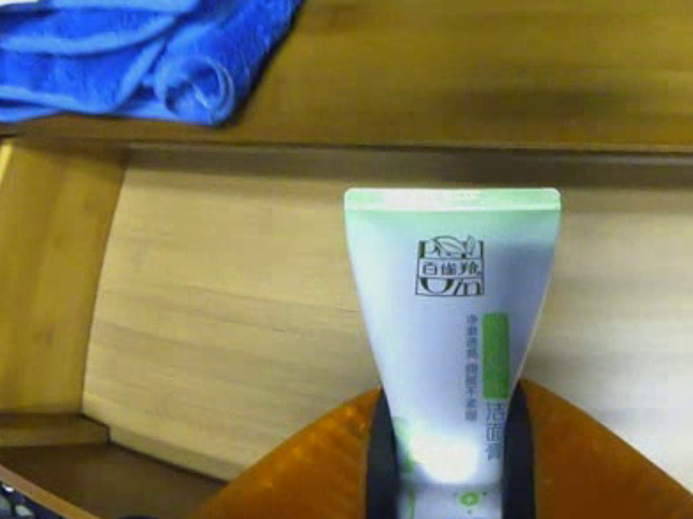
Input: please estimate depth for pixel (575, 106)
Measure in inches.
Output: 6.9
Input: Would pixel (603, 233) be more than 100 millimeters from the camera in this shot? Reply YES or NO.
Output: YES
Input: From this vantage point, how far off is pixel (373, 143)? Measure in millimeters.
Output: 196
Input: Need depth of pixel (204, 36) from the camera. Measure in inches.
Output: 7.5
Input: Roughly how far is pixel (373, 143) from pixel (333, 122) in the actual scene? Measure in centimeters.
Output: 1.9
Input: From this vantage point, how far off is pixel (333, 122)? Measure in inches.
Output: 8.0
